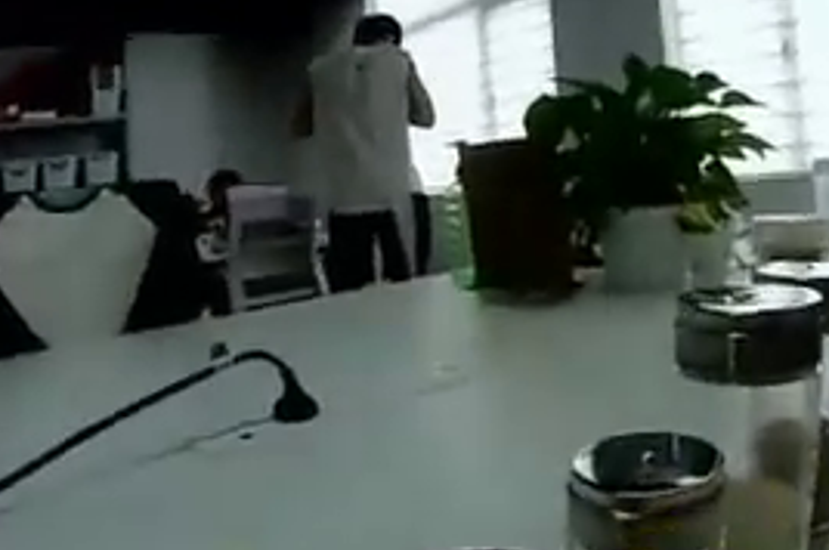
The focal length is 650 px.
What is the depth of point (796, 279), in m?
0.25
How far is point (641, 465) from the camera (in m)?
0.17
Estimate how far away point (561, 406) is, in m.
0.50
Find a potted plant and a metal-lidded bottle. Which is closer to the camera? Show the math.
Potted plant: pixel (641, 149), depth ≈ 94.7 cm
Metal-lidded bottle: pixel (753, 341), depth ≈ 19.7 cm
Compare the depths: 19.7 < 94.7
Closer to the camera: metal-lidded bottle
